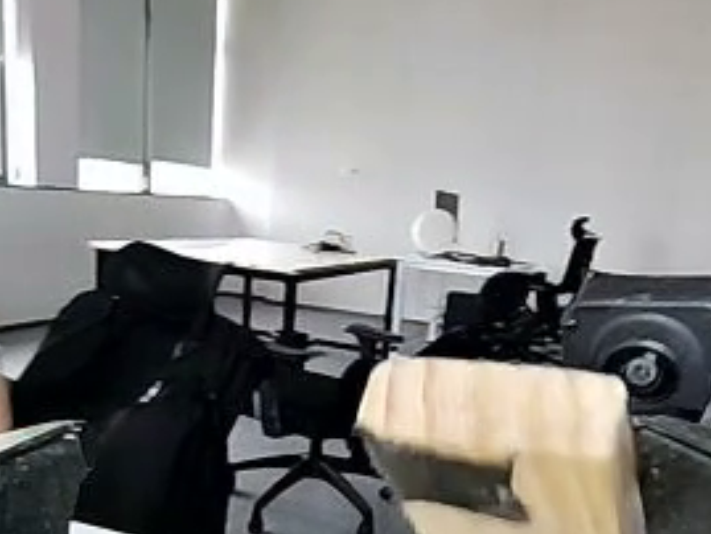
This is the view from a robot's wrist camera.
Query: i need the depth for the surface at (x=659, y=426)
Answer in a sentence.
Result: The surface at (x=659, y=426) appears at a camera distance of 9.2 cm.
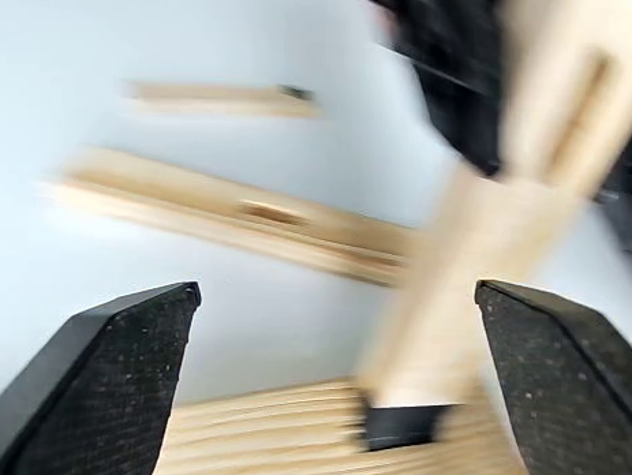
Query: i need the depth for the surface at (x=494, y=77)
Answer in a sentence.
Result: The surface at (x=494, y=77) appears at a camera distance of 11.3 cm.
